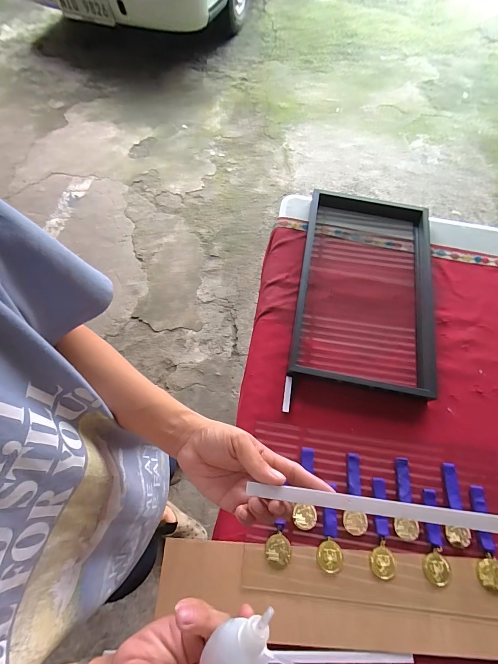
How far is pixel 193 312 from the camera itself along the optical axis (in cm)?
159.4

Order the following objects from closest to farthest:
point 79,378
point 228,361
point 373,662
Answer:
point 79,378
point 373,662
point 228,361

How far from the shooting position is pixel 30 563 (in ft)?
0.892

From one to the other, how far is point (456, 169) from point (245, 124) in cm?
154.5

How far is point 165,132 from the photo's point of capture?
84.43 inches

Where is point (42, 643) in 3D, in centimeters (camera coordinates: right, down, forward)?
(-19.2, 29.0, 28.5)

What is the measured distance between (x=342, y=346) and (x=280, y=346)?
16.8 centimetres

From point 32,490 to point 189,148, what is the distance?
2.321m

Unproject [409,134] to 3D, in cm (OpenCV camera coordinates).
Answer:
(119.0, -146.0, 226.9)

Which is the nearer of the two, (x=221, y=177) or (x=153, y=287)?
(x=153, y=287)

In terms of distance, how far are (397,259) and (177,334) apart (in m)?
1.048

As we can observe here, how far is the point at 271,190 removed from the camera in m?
1.951

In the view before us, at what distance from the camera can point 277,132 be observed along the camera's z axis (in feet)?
7.376

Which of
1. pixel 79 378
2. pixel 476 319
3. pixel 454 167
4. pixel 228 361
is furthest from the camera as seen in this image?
pixel 454 167

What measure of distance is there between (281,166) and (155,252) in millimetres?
1083

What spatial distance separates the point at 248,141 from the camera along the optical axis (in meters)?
2.167

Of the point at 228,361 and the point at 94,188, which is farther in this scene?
the point at 94,188

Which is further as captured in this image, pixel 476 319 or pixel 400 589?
pixel 476 319

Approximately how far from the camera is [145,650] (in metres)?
0.256

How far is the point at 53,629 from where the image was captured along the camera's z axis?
11.77 inches

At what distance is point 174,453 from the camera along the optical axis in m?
0.348

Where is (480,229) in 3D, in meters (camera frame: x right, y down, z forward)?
(0.719, -0.318, 0.954)

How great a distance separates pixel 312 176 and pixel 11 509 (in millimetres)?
2235
